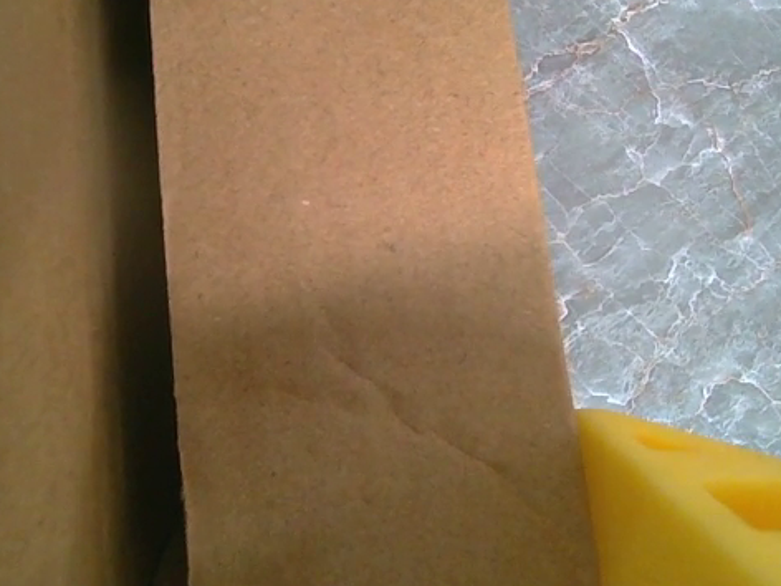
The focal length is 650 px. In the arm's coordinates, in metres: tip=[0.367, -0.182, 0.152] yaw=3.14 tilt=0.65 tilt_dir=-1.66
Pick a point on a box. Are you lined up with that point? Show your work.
Box: pixel (316, 131)
Spot straight below the gripper: (316, 439)
Gap right in the picture ≈ 0.000 m
Gap up in the picture ≈ 0.040 m
Picture right, in the arm's axes = (cos(yaw), sin(yaw)) = (cos(3.14), sin(3.14)) = (-1.000, 0.002)
Picture up, in the arm's axes = (-sin(yaw), cos(yaw)) = (-0.002, -1.000)
Move = gap right · picture right + gap up · picture up = 0.000 · (-1.000, 0.002) + 0.040 · (-0.002, -1.000) = (0.000, -0.040) m
New position = tip + move = (0.367, -0.182) + (0.000, -0.040) = (0.367, -0.222) m
Distance to move = √(0.000² + (-0.040)²) = 0.040 m
Lined up (within 0.02 m)? 0.040 ≥ 0.02, so no
